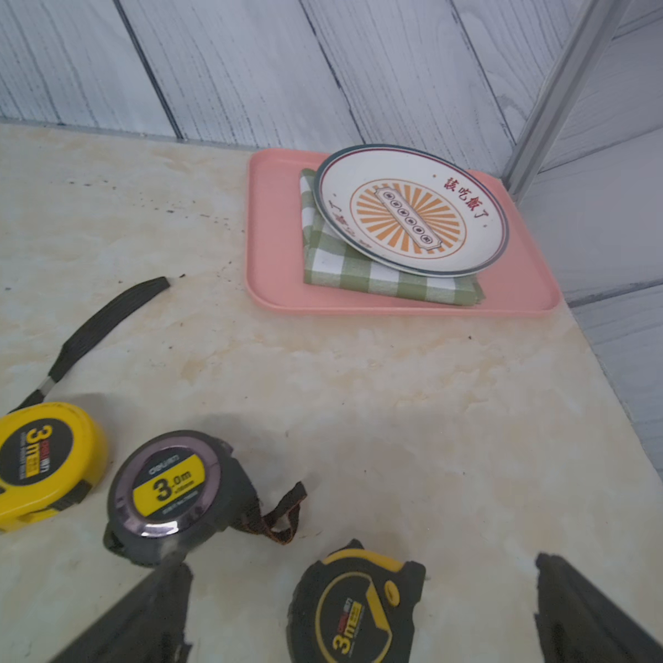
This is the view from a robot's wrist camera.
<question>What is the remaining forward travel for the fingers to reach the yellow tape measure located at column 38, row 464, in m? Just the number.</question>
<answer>0.085</answer>
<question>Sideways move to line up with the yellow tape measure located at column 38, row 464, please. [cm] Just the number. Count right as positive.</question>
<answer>-17.2</answer>
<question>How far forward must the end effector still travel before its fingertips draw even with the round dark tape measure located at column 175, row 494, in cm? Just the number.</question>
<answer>7.1</answer>
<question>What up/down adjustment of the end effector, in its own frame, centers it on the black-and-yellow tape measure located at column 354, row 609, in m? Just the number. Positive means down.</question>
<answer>0.091</answer>
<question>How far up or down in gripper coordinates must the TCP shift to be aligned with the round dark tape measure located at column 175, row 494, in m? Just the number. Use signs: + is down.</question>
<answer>0.051</answer>
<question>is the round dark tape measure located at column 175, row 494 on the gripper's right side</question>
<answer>nope</answer>
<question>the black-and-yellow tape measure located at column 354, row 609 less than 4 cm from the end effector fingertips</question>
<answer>nope</answer>
